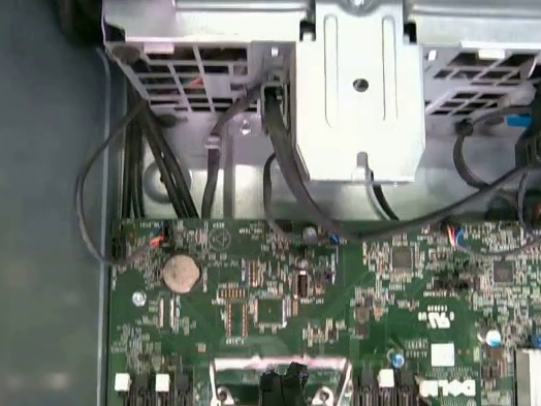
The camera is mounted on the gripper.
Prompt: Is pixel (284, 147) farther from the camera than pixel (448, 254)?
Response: no

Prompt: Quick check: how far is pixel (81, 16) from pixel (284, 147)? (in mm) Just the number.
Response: 101

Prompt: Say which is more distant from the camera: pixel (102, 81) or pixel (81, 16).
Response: pixel (102, 81)

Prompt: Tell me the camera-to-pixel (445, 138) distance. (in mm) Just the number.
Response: 258

